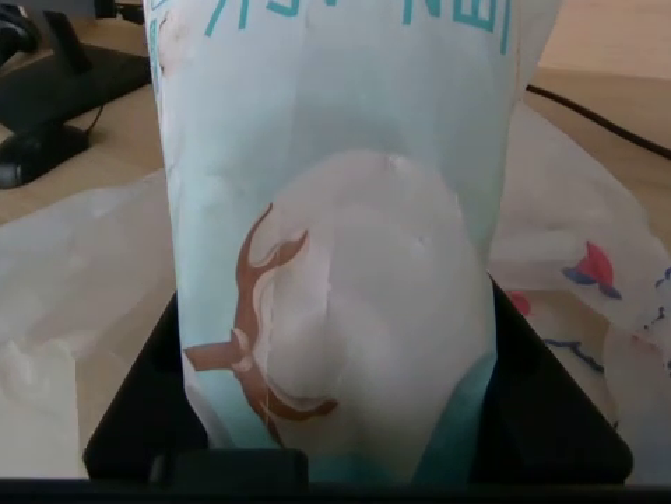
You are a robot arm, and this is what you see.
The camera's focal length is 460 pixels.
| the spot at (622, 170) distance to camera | 35.2cm |
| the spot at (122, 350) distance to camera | 22.3cm |
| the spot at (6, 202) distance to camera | 37.8cm |
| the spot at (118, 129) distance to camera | 47.8cm |
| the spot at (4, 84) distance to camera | 58.3cm |
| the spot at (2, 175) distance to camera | 38.4cm |
